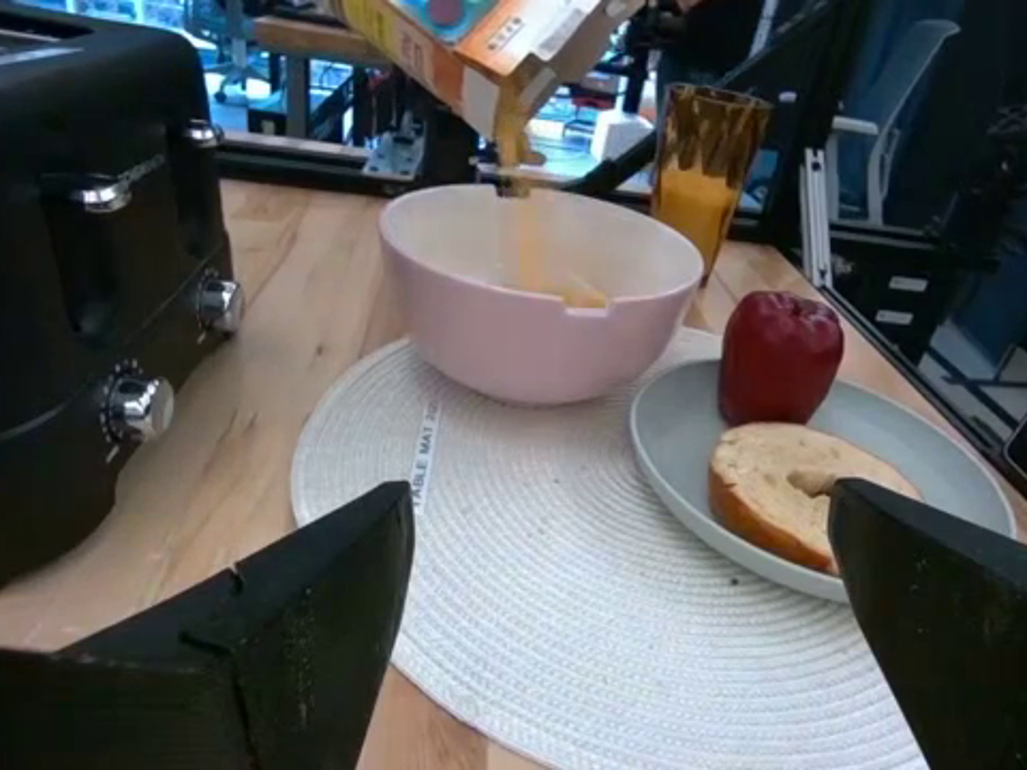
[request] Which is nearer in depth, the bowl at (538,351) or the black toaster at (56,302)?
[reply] the black toaster
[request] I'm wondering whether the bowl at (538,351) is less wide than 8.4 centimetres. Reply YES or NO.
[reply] NO
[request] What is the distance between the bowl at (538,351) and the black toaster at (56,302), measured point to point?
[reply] approximately 0.194 metres
